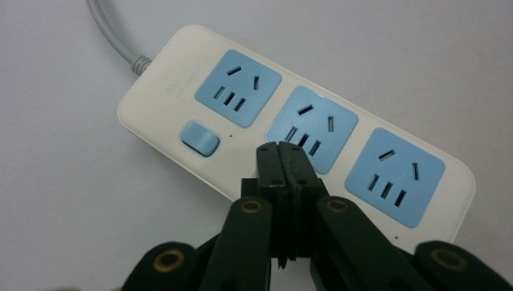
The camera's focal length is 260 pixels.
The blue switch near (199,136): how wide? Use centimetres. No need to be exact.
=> 1 centimetre
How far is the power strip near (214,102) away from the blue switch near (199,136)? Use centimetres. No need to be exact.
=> 2 centimetres
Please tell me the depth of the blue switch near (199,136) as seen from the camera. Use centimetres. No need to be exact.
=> 13 centimetres
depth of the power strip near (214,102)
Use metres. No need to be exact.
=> 0.13 metres
